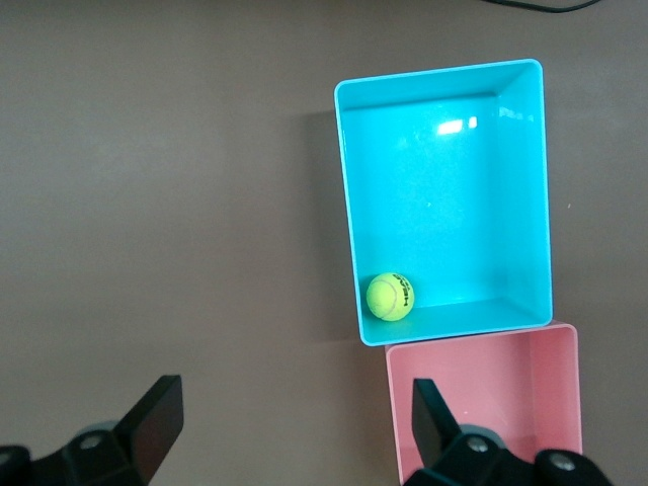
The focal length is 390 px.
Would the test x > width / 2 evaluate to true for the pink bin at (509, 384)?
yes
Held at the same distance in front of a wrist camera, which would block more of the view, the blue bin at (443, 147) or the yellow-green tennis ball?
the blue bin
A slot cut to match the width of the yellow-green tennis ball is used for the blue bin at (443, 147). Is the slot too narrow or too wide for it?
too narrow
